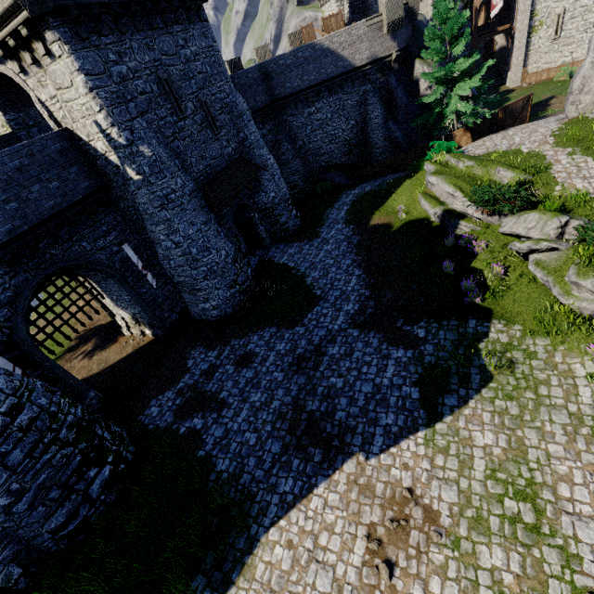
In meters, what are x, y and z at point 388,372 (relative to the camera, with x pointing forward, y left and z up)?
(11.24, -3.46, -2.86)

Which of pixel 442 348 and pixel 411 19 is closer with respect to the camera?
pixel 442 348

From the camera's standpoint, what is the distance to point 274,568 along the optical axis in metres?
7.99

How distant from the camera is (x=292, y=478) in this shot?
31.4 feet

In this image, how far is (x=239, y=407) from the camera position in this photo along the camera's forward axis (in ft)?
41.3

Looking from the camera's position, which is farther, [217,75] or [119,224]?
[217,75]

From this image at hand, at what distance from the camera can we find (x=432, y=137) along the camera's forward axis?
26453mm

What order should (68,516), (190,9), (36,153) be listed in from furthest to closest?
(190,9)
(36,153)
(68,516)

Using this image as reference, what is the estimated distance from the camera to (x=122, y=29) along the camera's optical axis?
40.4 feet

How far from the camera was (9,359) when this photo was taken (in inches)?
470

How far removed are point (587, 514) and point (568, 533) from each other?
655mm

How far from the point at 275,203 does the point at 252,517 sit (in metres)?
18.6

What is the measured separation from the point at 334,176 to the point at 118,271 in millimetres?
20112

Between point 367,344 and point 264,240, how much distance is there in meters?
12.8

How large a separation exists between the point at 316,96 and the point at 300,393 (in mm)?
24325

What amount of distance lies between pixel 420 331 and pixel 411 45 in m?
26.0

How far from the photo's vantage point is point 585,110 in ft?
57.4

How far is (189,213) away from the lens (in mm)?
14914

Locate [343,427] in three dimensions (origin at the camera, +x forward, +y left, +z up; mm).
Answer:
(10242, -1616, -4497)

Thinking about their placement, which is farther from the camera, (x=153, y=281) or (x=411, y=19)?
(x=411, y=19)

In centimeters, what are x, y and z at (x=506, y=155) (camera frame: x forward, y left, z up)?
(1633, -1151, 778)

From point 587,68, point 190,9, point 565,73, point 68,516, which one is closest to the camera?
point 68,516

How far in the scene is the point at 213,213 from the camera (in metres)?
16.3
